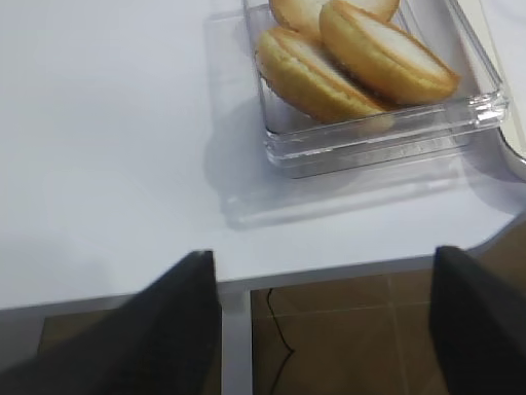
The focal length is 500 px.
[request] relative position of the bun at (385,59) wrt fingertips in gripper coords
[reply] 3.8 cm right, then 3.5 cm up, then 17.8 cm forward
